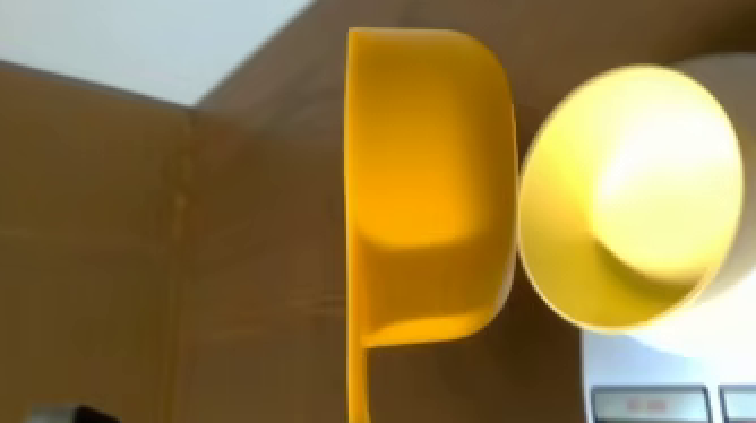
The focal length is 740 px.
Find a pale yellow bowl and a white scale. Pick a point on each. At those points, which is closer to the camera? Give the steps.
Pale yellow bowl: at (646, 204), depth: about 35.7 cm
White scale: at (752, 412), depth: about 32.5 cm
Depths: 32.5 < 35.7
Answer: white scale
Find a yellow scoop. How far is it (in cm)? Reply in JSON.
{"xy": [431, 152], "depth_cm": 11.4}
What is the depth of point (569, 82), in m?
0.466
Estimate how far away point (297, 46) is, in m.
0.807
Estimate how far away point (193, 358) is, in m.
0.935
